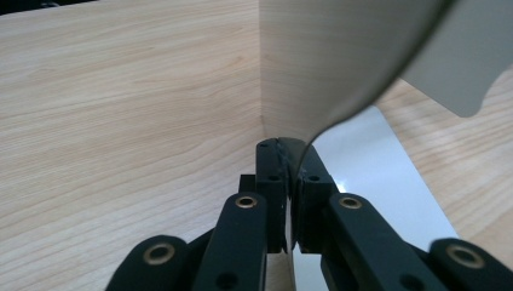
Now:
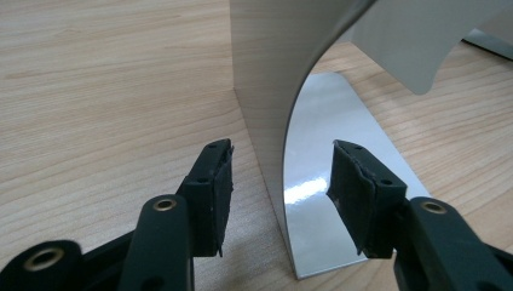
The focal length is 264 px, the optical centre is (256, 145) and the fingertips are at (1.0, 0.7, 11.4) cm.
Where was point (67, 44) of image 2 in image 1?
[38, 84]
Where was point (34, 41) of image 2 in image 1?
[7, 83]
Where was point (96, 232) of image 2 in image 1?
out of view
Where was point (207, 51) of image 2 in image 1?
[177, 83]
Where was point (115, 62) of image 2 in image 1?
[83, 100]
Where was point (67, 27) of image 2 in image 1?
[41, 66]
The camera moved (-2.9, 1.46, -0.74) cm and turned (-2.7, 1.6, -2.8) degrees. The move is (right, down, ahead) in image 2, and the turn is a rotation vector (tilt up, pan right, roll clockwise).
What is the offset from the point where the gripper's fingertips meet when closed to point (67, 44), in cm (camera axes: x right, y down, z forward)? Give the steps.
Match in image 1: (38, 84)
Lens distortion: small
Without the rotation = (38, 84) rotated by (2.7, -1.6, 2.8) degrees = (26, 58)
Disparity in x = 26 - 67 = -41 px
Pixels from centre = 26 - 256 = -230 px
Depth = (focal length * move right - pixels from centre * move ahead) / disparity = (264 * (-2.9) - (-230) * (-0.74)) / (-41) = (-765.6 - 170.2) / (-41) = -935.8 / (-41) = 22.8 cm
Right of the camera ≈ -16.6 cm
Down from the camera ≈ -8.9 cm
From the fingertips = (right, down, depth) - fingertips = (-16.6, -8.9, 22.8) - (1.0, 0.7, 11.4) = (-17.6, -9.6, 11.4) cm
Would the fingertips close on that exact spot? no
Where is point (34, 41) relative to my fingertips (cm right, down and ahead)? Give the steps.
Match in image 1: (7, 83)
Lens distortion: small
Without the rotation = (7, 83) rotated by (2.7, -1.6, 2.8) degrees = (-7, 55)
Disparity in x = -7 - 34 = -41 px
Pixels from centre = -7 - 256 = -263 px
Depth = (focal length * move right - pixels from centre * move ahead) / disparity = (264 * (-2.9) - (-263) * (-0.74)) / (-41) = (-765.6 - 194.62) / (-41) = -960.22 / (-41) = 23.4 cm
Right of the camera ≈ -19.9 cm
Down from the camera ≈ -9.3 cm
From the fingertips = (right, down, depth) - fingertips = (-19.9, -9.3, 23.4) - (1.0, 0.7, 11.4) = (-20.9, -10.0, 12.0) cm
Would the fingertips close on that exact spot? no
